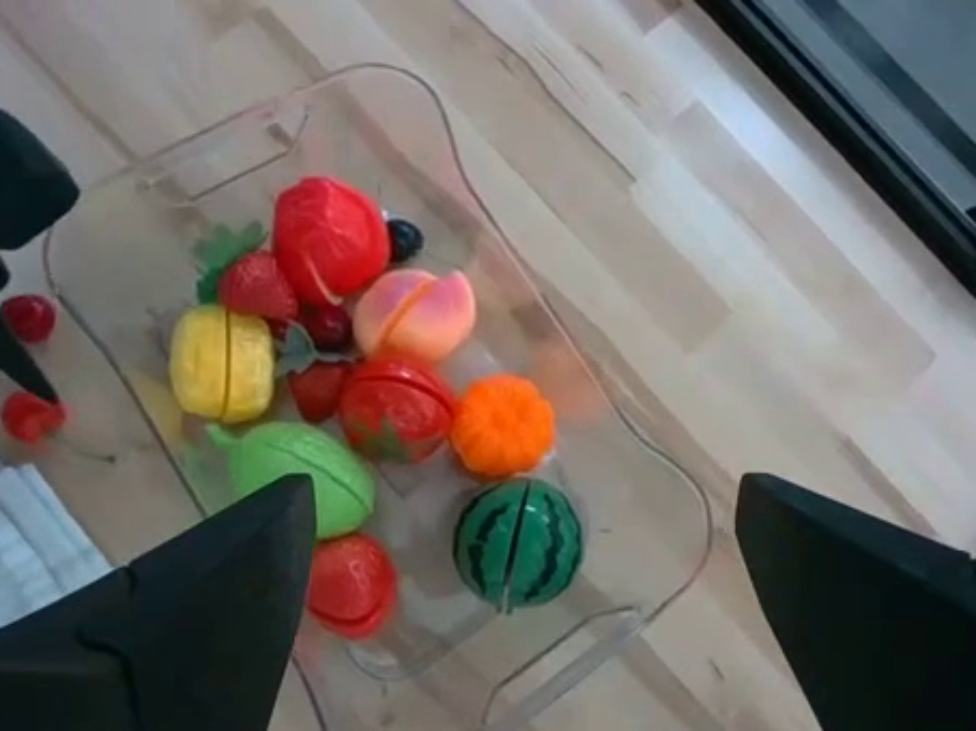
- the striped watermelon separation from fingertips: 206 millimetres.
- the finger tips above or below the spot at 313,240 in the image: Below.
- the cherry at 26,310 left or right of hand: Left.
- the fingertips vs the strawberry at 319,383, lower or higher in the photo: Lower.
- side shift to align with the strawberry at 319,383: Left: 87 millimetres.
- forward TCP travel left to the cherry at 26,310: 228 millimetres.
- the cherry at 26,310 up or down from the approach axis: Down.
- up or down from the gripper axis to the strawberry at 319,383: Down.
